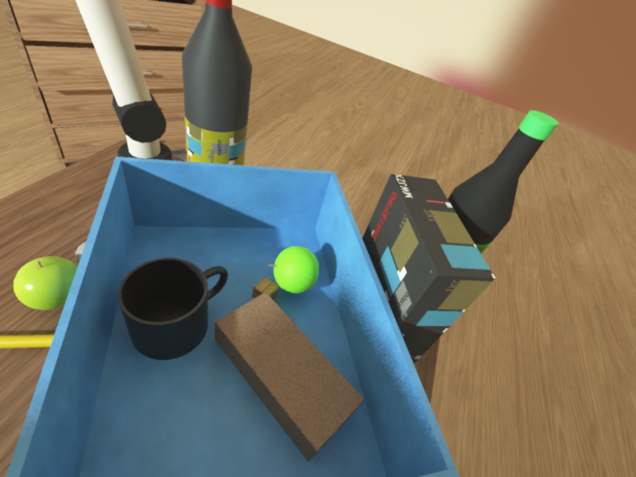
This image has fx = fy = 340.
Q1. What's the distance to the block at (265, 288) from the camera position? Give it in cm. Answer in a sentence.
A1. That's 45.2 centimeters.

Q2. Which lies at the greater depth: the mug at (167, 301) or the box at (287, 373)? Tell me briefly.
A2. The mug, by depth.

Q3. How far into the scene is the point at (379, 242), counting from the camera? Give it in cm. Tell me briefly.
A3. Around 42.9 centimeters.

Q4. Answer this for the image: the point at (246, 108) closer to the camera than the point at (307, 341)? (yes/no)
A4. No

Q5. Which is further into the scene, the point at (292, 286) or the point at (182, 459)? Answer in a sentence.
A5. The point at (292, 286) is deeper.

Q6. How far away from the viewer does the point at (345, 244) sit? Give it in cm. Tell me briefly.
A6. Somewhere near 46.1 centimeters.

